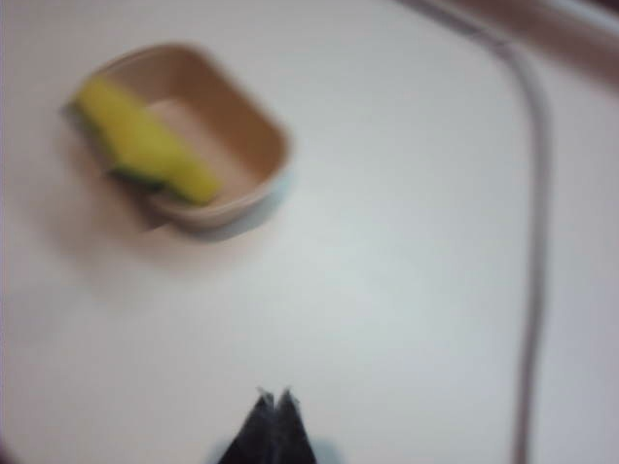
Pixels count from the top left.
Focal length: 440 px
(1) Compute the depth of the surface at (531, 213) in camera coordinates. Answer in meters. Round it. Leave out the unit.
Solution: 0.38
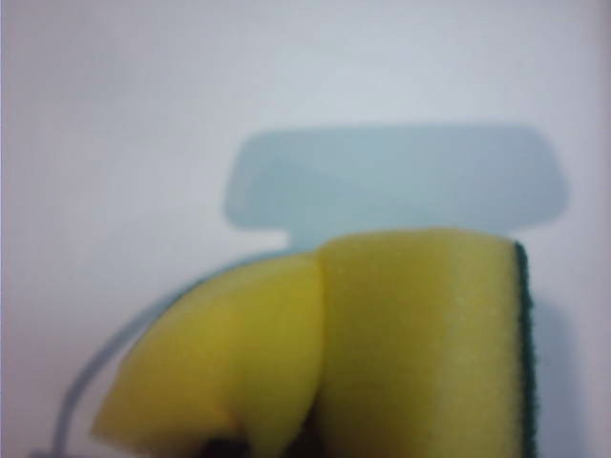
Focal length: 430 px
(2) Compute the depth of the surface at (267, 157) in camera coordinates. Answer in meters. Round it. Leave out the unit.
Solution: 0.11
